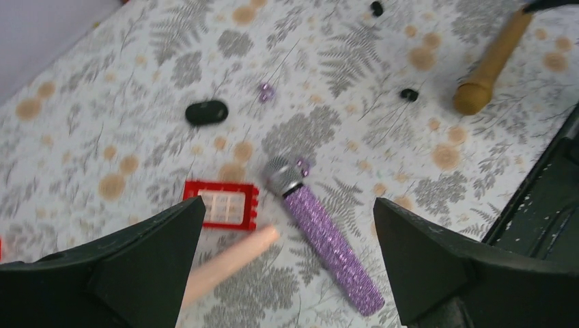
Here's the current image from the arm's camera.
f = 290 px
- what length is the glitter mic
- 23.5 cm.
- How much is the width of the glitter mic?
- 3.9 cm.
- I want to know how far the glitter mic is from the camera.
- 39.1 cm.
